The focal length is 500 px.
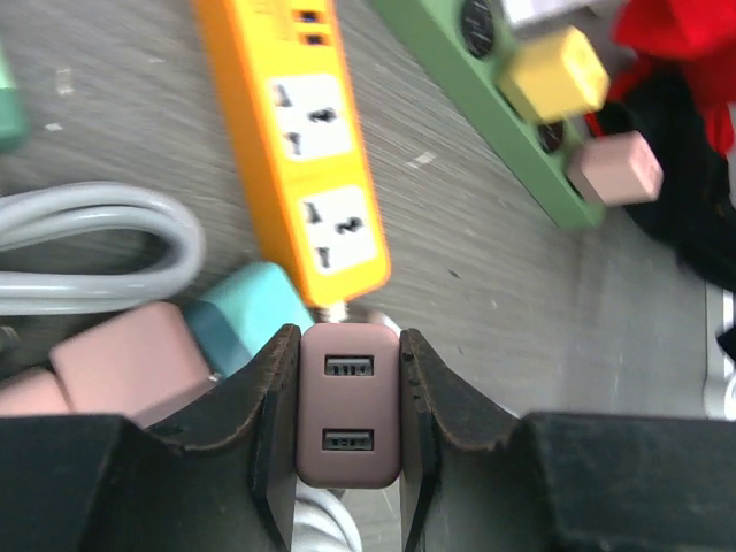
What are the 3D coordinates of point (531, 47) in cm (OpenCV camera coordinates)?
(9.1, -12.7, 27.8)

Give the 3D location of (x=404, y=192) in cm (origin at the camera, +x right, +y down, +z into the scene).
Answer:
(2.1, -4.8, 28.7)

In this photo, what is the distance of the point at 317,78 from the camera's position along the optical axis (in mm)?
211

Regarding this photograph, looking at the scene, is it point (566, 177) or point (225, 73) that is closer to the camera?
point (225, 73)

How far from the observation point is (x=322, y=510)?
209 millimetres

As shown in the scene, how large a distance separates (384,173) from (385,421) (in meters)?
0.182

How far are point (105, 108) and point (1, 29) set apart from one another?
0.038m

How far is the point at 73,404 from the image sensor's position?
5.98 inches

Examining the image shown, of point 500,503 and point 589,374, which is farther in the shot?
point 589,374

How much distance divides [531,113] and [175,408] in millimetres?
257

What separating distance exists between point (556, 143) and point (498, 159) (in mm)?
38

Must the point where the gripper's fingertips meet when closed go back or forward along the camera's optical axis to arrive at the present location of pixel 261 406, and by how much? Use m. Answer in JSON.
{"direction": "back", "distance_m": 0.058}

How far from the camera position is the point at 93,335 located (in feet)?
0.517

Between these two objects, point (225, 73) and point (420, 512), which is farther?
point (225, 73)

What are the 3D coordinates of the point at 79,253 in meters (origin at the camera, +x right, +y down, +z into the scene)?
(-0.106, -0.008, 0.179)

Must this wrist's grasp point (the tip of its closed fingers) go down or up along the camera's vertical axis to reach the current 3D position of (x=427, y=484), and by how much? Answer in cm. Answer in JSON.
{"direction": "down", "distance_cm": 1.9}

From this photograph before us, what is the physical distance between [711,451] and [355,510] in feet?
0.852

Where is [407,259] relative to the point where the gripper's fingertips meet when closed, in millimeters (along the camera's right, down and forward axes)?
(30, -28, 140)

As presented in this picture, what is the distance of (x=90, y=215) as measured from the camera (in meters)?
0.160

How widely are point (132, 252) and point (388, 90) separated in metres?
0.165

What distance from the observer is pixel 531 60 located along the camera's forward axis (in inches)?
10.83

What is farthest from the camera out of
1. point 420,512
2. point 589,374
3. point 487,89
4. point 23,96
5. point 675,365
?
point 675,365

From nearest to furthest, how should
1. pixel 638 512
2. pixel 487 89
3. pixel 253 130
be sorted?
pixel 638 512 < pixel 253 130 < pixel 487 89

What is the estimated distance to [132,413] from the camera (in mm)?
153

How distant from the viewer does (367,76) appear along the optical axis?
0.268 m

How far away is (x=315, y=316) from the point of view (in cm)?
23.4

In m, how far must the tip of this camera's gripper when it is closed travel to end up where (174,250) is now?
0.082
